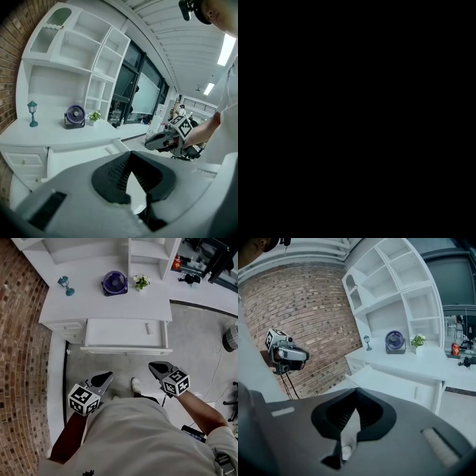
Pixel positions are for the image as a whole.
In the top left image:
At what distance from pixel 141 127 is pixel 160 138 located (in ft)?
6.882

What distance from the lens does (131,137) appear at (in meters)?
2.036

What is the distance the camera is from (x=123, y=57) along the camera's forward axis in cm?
70.3

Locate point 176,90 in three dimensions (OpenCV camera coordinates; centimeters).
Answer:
(355.3, -177.9, 331.6)

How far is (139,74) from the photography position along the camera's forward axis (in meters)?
1.648

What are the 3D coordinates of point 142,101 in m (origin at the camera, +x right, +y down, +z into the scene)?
(0.812, -0.619, 2.264)

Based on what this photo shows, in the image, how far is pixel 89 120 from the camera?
2.234ft

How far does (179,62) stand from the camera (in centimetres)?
145.2

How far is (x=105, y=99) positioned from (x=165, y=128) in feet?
2.622

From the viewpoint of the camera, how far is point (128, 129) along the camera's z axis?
72.51 inches

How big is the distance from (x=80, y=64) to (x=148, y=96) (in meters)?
2.338

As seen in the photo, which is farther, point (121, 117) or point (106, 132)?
point (121, 117)

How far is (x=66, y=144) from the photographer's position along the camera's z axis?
39.4cm

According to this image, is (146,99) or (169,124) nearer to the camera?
(169,124)

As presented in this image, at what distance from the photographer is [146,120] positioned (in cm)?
269.2

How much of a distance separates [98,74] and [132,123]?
1903 millimetres

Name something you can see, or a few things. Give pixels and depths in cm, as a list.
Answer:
- open drawer [82, 156]: 47.0 cm

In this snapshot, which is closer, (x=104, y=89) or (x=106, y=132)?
(x=106, y=132)
